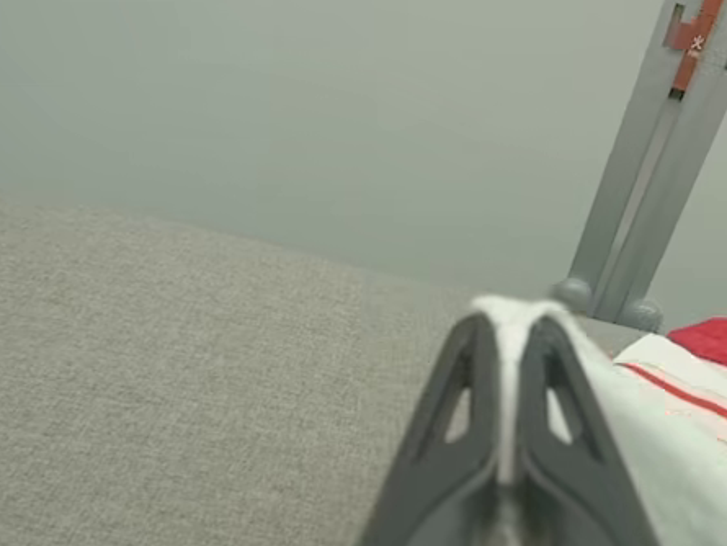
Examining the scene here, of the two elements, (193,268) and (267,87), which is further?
(267,87)

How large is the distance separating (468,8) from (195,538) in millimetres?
520

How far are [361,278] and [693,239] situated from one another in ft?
1.381

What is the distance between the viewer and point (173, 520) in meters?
0.254

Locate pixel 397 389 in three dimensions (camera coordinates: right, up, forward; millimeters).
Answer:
(14, -48, 328)

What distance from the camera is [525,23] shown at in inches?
25.66

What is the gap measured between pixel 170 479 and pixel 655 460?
0.190 meters

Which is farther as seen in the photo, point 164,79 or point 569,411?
point 164,79

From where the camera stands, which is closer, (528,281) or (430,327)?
(430,327)

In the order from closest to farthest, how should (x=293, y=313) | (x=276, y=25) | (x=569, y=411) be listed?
(x=569, y=411) → (x=293, y=313) → (x=276, y=25)

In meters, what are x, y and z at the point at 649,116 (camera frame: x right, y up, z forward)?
(0.248, 0.136, 0.671)

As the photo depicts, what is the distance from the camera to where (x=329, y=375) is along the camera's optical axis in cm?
33.1

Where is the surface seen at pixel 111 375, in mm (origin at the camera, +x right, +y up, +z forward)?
(-92, -38, 311)

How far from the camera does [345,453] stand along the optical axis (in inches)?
11.43

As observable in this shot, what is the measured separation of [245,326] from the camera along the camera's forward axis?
354mm

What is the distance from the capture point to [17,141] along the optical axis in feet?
2.462

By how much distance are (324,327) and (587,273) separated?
44.8 centimetres

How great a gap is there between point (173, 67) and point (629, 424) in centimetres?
65.1

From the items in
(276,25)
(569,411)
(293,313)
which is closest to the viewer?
(569,411)

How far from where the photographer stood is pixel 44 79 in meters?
0.722

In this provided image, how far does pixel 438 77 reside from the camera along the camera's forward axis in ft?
2.235

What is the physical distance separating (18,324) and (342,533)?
0.159 m

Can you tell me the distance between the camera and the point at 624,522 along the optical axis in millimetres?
71
